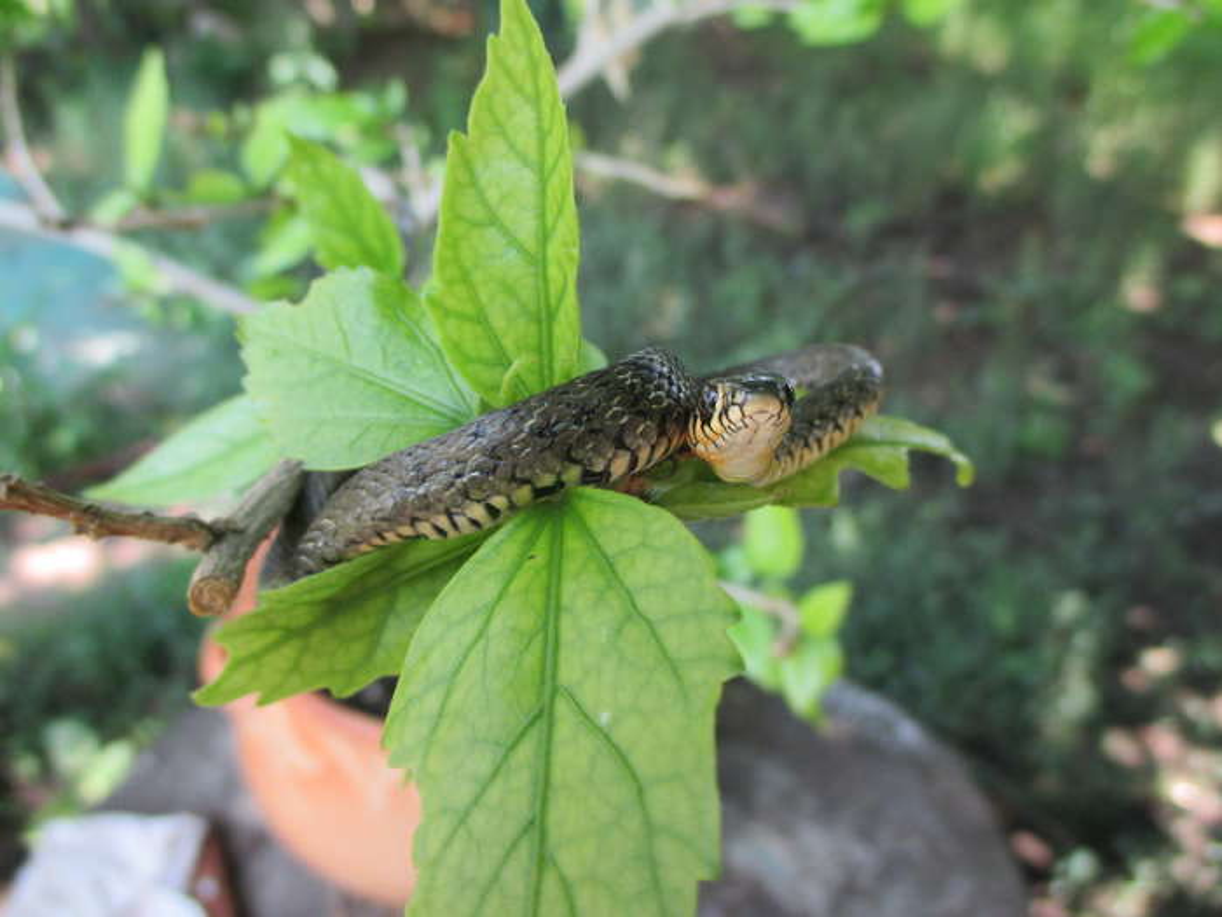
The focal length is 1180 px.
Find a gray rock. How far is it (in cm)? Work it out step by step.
Pixel: (774, 814)
Opposite edges: (103, 807), (990, 821)
Apparent span = √((990 − 103)² + (821 − 807)²) = 887 px
Real span ≈ 47.7 cm
Depth = focal length × real span / apparent span = 1180 × 47.7 / 887 = 63.5 cm
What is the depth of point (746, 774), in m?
0.653
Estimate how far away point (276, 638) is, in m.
0.294
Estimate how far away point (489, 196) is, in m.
0.271
